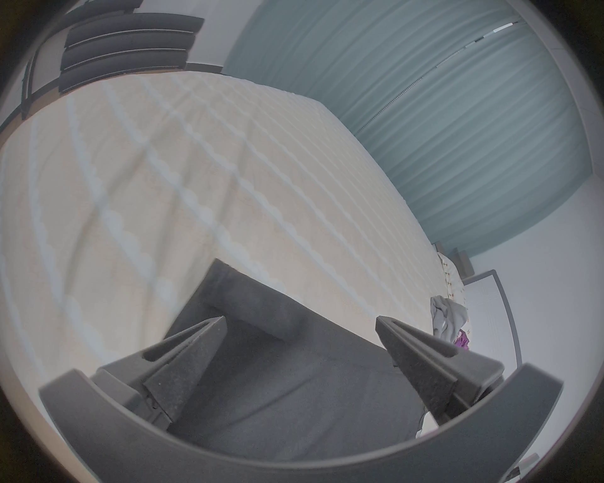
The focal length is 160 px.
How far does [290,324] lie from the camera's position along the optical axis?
0.520 feet

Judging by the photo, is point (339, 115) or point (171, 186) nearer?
point (171, 186)

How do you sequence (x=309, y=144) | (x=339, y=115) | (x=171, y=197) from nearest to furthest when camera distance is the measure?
(x=171, y=197) → (x=309, y=144) → (x=339, y=115)

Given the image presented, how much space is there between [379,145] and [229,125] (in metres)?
1.322

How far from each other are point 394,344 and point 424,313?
0.546 m

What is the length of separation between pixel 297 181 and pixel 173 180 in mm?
201

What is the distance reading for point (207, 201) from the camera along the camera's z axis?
0.551 ft

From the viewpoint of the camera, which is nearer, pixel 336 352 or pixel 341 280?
pixel 336 352

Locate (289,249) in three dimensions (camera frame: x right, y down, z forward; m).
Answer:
(-0.016, 0.010, 0.214)

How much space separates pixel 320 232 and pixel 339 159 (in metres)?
0.357

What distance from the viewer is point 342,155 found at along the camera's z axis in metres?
0.544

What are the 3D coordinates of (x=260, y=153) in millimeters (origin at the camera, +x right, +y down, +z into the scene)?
(-72, -157, 263)

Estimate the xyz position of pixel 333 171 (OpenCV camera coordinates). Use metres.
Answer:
(0.086, -0.188, 0.413)

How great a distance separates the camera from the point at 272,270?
18.6 centimetres

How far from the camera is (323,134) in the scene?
21.30 inches

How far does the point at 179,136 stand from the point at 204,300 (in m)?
0.228

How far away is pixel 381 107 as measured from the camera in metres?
0.966

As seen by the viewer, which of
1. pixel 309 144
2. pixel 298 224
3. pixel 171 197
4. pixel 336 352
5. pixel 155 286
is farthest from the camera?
pixel 309 144

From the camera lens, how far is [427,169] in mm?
1074

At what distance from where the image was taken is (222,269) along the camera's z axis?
0.426 feet

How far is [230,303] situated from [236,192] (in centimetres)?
13.7

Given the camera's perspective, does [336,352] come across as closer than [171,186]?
No

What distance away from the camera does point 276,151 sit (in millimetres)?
296
